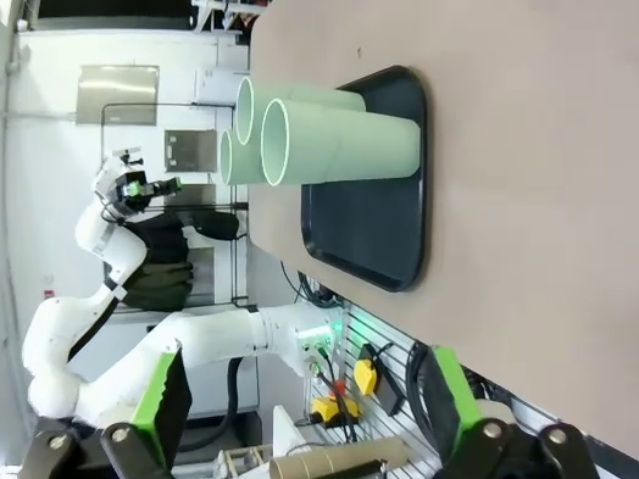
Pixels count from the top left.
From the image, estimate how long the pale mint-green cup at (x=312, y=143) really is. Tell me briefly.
About 169 mm, I think.
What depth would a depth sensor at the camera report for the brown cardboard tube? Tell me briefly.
Close to 671 mm.
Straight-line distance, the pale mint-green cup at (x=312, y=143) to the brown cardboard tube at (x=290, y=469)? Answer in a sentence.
They're about 544 mm apart.
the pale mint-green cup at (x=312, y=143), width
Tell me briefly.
Just about 71 mm.
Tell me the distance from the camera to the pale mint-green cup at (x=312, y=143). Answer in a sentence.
The depth is 401 mm.
